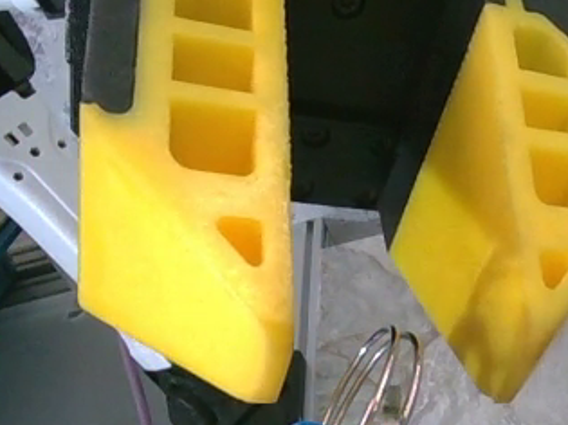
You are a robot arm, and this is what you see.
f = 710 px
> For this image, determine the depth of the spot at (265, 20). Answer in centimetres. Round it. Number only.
10
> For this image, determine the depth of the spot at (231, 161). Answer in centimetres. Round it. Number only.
10
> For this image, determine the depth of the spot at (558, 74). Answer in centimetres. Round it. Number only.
12
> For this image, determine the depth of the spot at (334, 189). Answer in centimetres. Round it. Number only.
16
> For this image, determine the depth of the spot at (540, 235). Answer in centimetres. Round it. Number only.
9
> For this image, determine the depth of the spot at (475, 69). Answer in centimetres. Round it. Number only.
12
